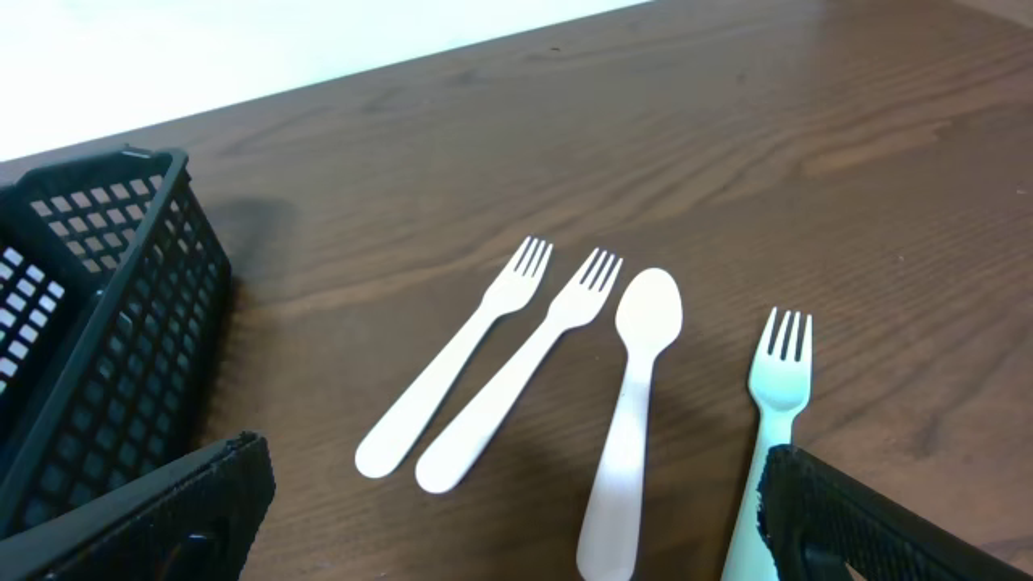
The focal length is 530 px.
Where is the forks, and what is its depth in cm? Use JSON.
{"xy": [460, 363], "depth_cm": 27.5}
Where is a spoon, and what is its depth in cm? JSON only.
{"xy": [635, 410], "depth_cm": 24.3}
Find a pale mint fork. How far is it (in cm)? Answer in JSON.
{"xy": [775, 422], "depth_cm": 22.7}
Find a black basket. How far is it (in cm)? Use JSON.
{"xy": [97, 323], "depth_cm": 20.6}
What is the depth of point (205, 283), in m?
0.300
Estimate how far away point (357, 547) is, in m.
0.218
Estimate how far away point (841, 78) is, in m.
0.419
